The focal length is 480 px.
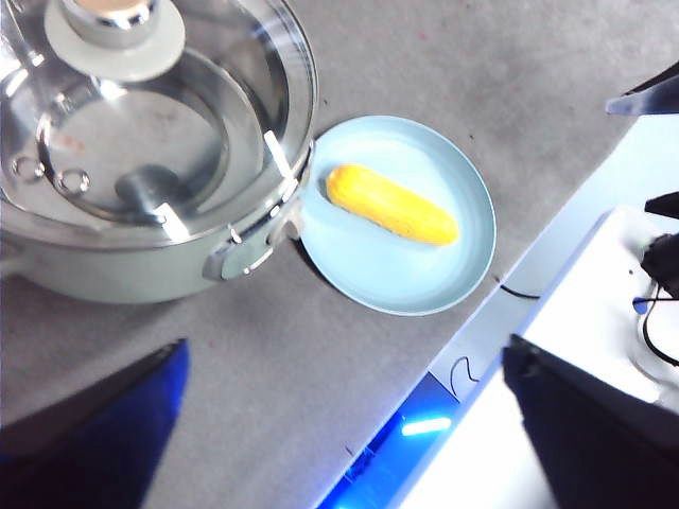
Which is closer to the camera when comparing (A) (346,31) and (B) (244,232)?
(B) (244,232)

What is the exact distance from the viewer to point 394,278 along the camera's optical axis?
43.9 cm

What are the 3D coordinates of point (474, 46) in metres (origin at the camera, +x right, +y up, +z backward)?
(0.150, 0.246, -0.568)

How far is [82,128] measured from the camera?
367 millimetres

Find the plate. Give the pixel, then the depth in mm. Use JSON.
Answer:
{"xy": [361, 270], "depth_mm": 432}

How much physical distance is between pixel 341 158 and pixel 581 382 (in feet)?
1.286

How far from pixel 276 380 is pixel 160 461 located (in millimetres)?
330

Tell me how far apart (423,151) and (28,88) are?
1.096 ft

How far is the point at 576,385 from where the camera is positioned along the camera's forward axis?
0.087 metres

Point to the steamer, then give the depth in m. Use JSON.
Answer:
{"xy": [118, 270], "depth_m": 0.281}

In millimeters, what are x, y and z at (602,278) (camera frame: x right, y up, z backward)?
(268, -25, -509)

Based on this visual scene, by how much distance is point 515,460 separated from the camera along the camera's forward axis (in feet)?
0.239

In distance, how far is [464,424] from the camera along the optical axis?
9.3cm

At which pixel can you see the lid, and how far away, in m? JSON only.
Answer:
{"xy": [160, 139], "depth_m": 0.381}

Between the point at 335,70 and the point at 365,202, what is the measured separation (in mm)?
167

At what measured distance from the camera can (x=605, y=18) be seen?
0.652 m

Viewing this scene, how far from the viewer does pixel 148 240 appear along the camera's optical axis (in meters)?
0.266

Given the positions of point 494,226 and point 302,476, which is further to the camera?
point 494,226

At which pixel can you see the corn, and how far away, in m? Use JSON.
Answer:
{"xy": [392, 205], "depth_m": 0.428}

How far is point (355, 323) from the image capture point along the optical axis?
16.62 inches

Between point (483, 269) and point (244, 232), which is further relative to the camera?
point (483, 269)
